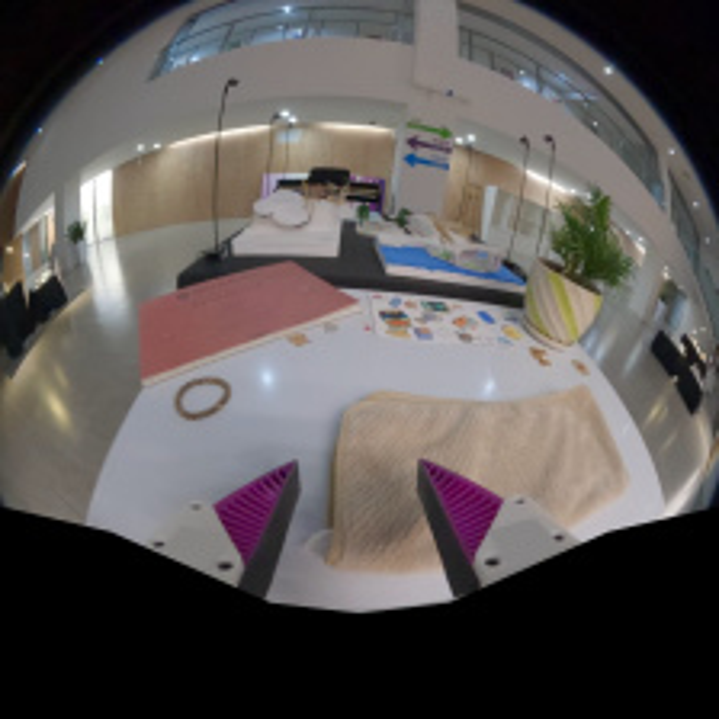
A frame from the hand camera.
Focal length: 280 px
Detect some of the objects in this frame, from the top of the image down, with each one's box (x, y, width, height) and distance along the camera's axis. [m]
black chair: [308, 167, 42, 19]; 3.073 m
blue board: [379, 244, 147, 42]; 0.770 m
red book: [138, 260, 222, 125]; 0.382 m
sticker sheet: [372, 292, 154, 55]; 0.492 m
beige towel: [327, 385, 302, 190]; 0.249 m

